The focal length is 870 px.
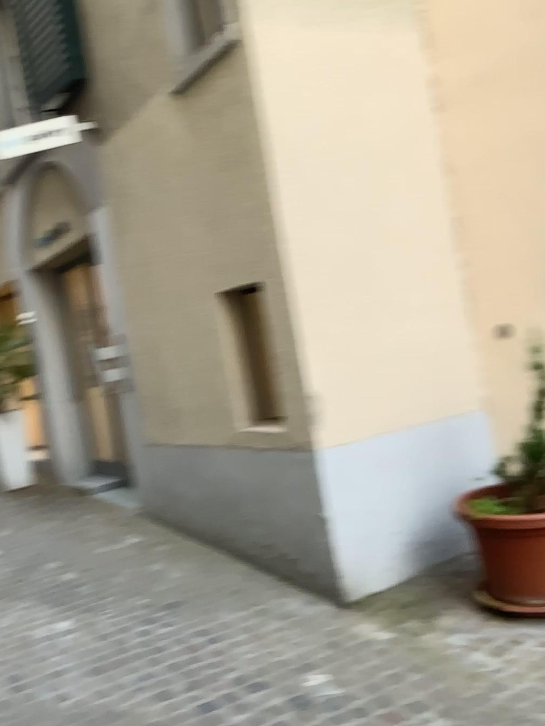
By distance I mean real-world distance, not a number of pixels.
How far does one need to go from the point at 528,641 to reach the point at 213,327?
2.22m

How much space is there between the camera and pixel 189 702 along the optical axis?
3203 millimetres

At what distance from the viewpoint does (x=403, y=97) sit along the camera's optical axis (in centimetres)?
444

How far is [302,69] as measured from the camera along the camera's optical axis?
4118 millimetres

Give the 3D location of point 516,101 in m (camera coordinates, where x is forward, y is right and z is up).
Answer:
(4.11, 1.15, 1.23)

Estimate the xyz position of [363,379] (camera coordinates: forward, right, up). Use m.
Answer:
(4.17, 0.43, -0.08)

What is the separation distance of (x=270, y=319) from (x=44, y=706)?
196 cm

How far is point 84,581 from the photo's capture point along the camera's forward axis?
4.73 m

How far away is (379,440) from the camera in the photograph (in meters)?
4.19

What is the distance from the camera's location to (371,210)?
168 inches

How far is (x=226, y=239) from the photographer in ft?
14.3

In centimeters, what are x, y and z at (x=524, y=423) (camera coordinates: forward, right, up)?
(431, 123, -30)

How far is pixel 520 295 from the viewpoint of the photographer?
4.25 m

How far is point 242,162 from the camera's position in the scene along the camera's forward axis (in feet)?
13.6

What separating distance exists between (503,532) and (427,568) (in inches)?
35.2

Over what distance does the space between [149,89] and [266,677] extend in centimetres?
323

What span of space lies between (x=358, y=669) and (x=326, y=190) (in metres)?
2.15

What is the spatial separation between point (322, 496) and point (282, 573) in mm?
705
